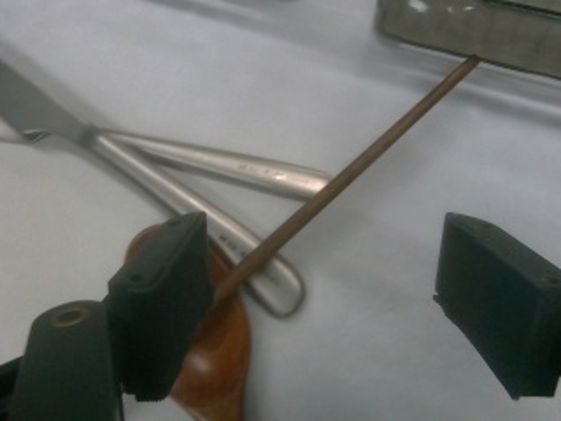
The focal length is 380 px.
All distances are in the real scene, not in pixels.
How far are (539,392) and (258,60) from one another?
0.524 feet

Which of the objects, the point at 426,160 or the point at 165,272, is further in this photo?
the point at 426,160

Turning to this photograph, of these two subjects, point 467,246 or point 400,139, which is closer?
point 467,246

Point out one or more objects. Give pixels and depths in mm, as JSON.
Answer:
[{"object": "brown chopstick", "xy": [356, 171], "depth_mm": 153}, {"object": "wooden spoon", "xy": [209, 351], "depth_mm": 128}]

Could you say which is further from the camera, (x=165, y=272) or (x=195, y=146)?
(x=195, y=146)

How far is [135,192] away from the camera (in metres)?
0.17

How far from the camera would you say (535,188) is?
0.15m

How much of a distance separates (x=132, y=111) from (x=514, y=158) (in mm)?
166

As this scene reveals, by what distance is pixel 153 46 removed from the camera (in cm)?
18.5

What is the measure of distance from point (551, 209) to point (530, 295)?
9.9cm

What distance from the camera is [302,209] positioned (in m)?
0.15

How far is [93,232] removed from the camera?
0.531 feet

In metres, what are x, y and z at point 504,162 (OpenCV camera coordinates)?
(0.090, -0.019, 0.150)

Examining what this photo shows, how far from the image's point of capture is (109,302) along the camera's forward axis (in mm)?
68

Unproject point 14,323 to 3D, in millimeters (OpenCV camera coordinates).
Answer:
(-107, 46, 155)

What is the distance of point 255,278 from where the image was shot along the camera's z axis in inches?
5.60

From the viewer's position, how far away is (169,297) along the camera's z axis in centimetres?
7.3

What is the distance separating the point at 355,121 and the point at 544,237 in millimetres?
86
